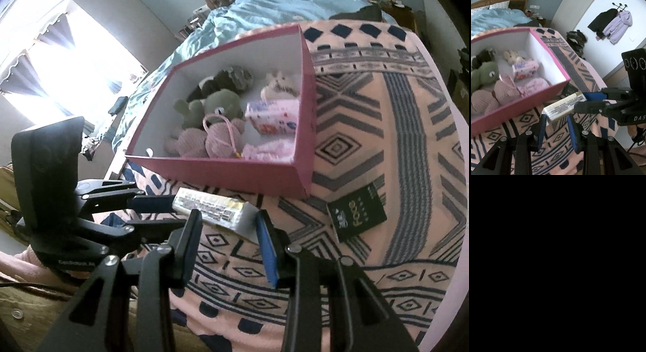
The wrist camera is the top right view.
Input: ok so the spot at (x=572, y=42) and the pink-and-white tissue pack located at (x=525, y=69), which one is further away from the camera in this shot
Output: I'd go with the spot at (x=572, y=42).
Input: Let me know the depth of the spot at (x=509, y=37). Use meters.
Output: 0.22 meters or so.
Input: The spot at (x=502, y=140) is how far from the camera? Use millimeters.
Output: The camera is 57 millimeters from the spot at (x=502, y=140).
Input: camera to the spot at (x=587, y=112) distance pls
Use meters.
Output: I'd estimate 0.11 meters.
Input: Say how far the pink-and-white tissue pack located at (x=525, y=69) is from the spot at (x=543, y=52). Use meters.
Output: About 0.07 meters apart.
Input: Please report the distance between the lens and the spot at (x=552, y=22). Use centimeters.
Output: I'd estimate 187 centimeters.
